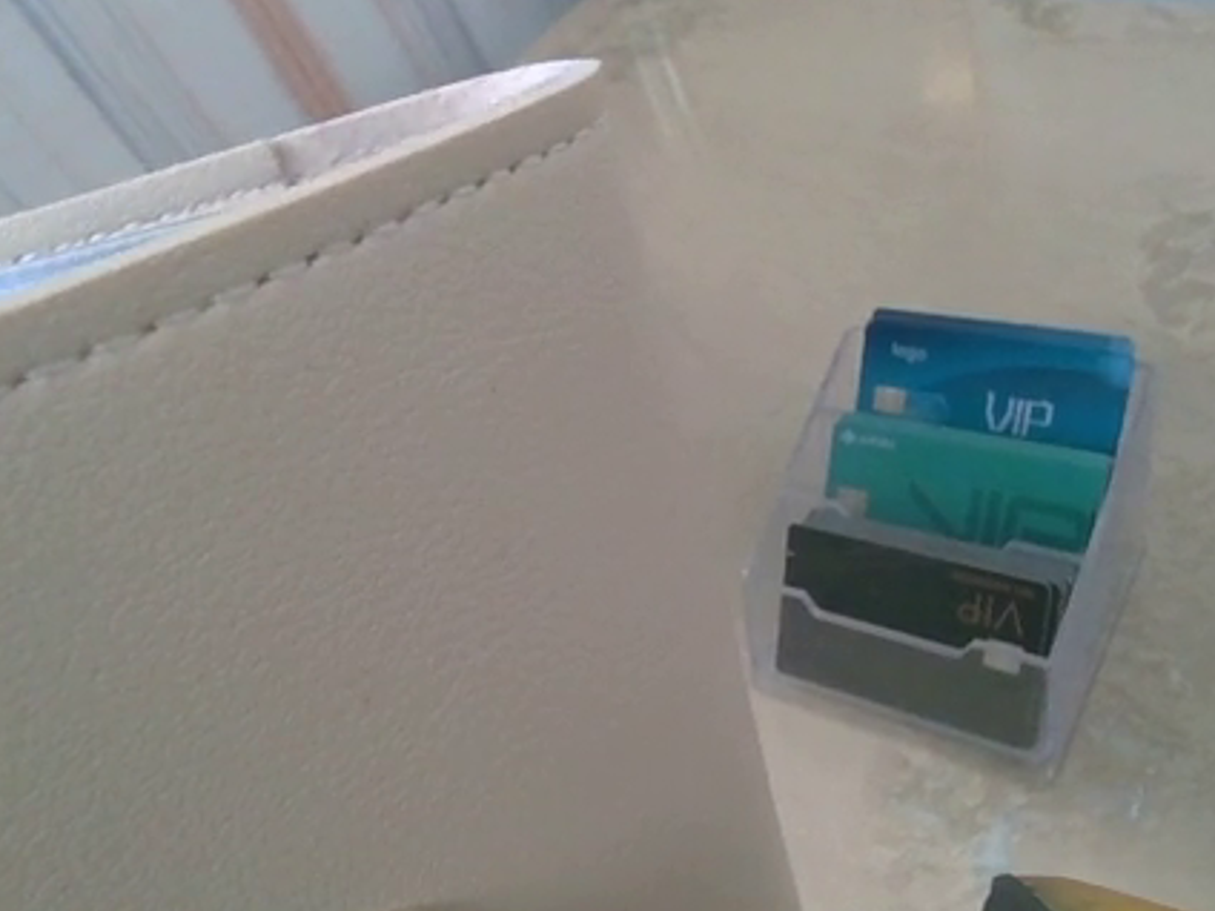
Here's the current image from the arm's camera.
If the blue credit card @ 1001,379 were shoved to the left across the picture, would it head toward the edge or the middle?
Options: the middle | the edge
the middle
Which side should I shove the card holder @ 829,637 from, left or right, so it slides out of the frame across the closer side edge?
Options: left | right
left
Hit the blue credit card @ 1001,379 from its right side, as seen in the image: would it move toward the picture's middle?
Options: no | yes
yes
